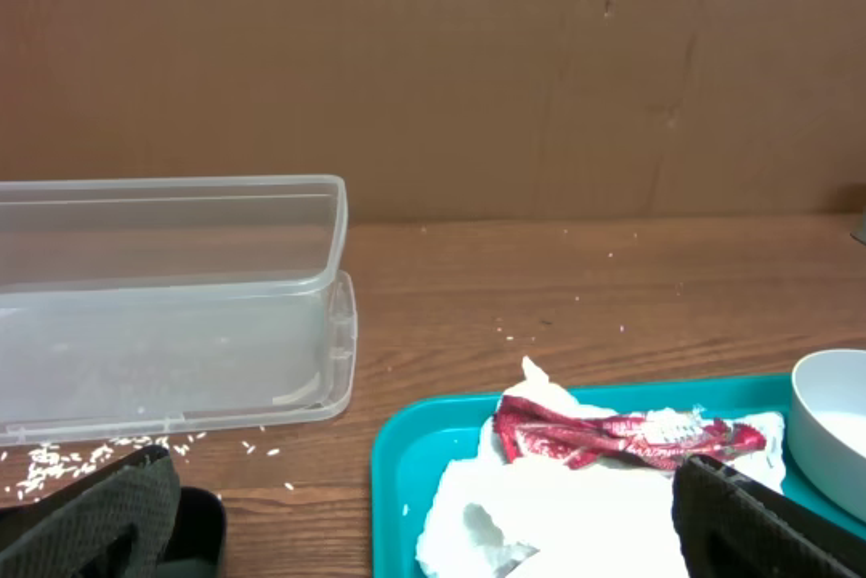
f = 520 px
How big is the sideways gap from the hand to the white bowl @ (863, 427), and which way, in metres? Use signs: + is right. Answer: +0.275
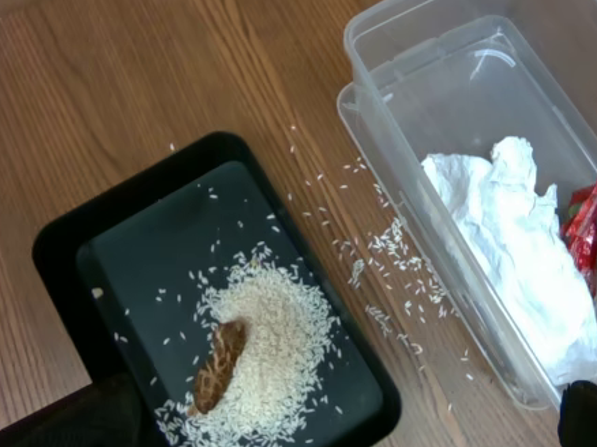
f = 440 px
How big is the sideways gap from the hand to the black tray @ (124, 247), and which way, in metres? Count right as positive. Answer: -0.194
